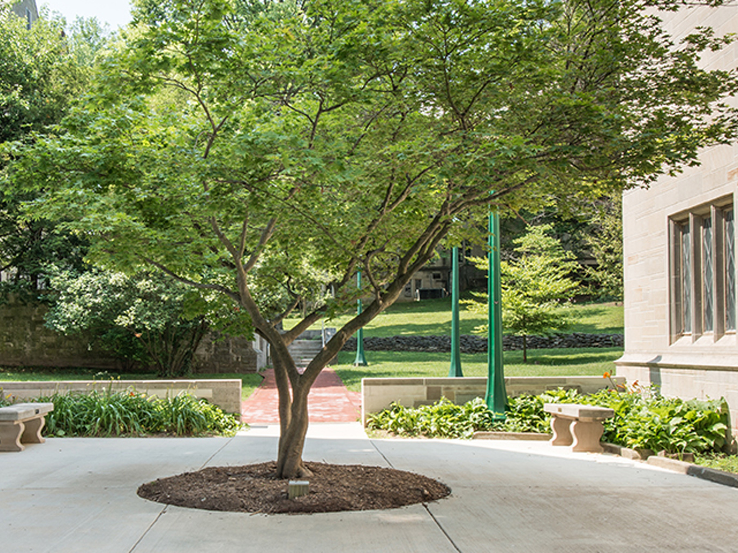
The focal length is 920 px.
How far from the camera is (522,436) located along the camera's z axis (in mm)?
12304

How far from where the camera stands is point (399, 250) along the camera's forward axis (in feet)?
29.1

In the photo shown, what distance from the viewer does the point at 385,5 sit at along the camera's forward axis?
6225mm

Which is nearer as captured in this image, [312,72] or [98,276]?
[312,72]

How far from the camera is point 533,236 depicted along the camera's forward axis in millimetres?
33016

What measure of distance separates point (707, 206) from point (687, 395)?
90.0 inches

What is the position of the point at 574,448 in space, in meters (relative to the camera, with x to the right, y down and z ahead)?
(2.38, 2.01, 10.99)

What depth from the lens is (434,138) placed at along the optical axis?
7.03m

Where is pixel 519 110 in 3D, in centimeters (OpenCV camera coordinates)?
(113, -126, 711)

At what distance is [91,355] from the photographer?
2601 centimetres

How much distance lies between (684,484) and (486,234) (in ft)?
9.41

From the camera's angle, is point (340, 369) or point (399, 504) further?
point (340, 369)

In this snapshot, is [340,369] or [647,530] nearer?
[647,530]

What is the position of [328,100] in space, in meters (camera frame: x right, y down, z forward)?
(-0.31, -1.34, 6.99)

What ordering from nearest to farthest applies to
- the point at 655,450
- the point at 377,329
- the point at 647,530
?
the point at 647,530 → the point at 655,450 → the point at 377,329

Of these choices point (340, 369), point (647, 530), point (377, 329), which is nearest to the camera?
point (647, 530)

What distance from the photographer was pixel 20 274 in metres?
26.5

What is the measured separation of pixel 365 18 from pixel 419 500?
11.9 feet

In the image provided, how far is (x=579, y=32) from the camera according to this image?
7.52 m

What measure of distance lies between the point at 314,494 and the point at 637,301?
7.46 metres

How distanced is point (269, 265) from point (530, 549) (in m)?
4.23

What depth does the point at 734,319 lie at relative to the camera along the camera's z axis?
36.0 feet

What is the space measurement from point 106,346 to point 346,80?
771 inches
